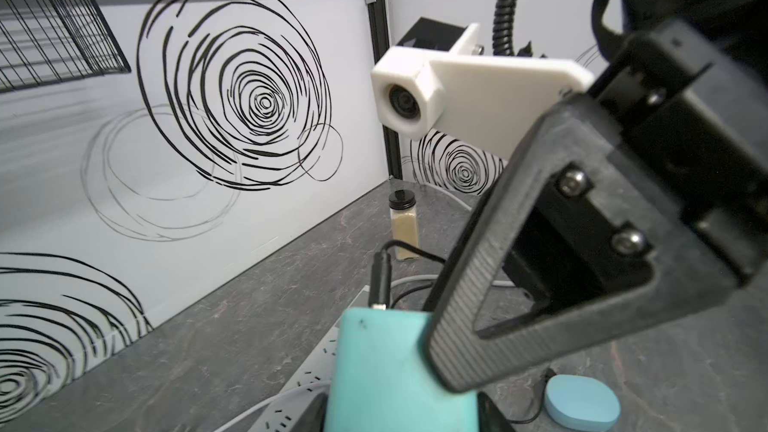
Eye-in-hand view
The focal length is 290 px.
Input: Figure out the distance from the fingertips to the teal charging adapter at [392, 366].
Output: 2.5 cm
